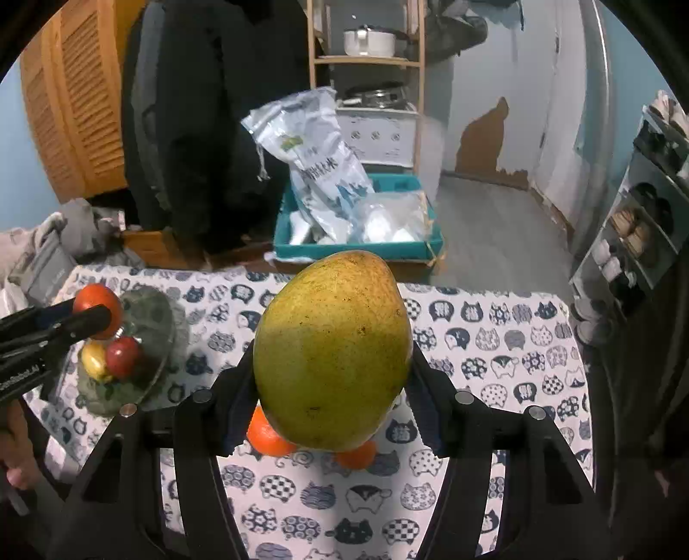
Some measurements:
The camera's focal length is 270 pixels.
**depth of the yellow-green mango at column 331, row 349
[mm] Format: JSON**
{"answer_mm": 76}

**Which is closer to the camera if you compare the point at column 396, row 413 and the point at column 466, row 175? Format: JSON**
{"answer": "point at column 396, row 413"}

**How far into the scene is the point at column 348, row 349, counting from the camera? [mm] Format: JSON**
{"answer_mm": 76}

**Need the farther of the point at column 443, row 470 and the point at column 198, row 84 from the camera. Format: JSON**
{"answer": "point at column 198, row 84"}

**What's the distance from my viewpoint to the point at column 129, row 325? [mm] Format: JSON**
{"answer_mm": 395}

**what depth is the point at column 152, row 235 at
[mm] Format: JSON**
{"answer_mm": 819}

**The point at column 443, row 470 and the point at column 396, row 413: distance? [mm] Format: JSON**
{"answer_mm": 100}

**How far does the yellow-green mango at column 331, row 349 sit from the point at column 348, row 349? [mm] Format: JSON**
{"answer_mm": 5}

